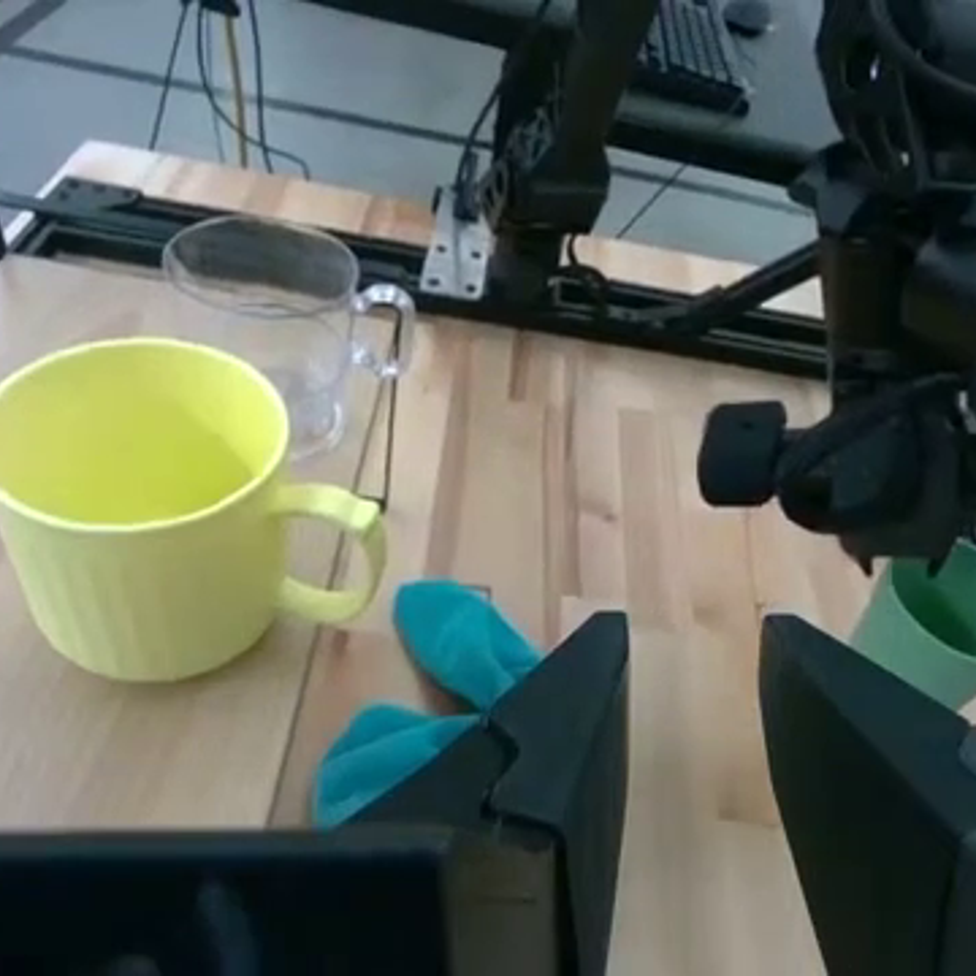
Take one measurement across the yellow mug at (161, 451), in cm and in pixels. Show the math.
Real size ≈ 11.0 cm
Endpoints: (120, 340), (238, 655)
Apparent size = √((238 − 120)² + (655 − 340)²) = 336 px
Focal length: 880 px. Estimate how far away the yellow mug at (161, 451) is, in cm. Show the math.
Depth = focal length × real size / apparent size = 880 × 11.0 / 336 = 28.8 cm
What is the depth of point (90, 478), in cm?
29.2
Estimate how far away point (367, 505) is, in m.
0.277
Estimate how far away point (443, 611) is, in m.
0.507
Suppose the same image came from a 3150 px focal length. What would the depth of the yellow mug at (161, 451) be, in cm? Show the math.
Depth = focal length × real size / apparent size = 3150 × 11.0 / 336 = 103.1 cm
